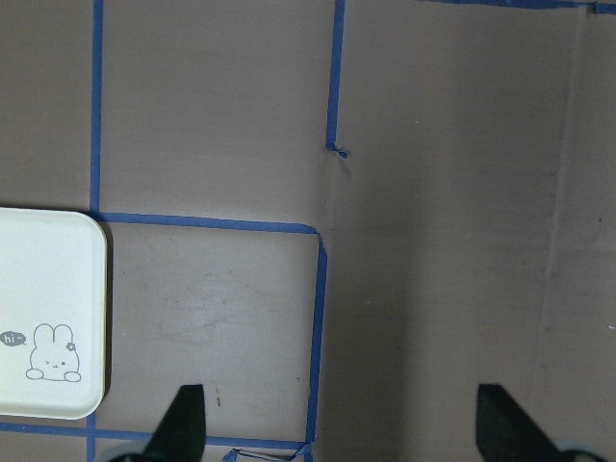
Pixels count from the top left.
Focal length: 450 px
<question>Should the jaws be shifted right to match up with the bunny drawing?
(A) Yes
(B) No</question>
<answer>(B) No</answer>
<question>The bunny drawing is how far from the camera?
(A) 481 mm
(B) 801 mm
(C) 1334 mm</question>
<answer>(A) 481 mm</answer>
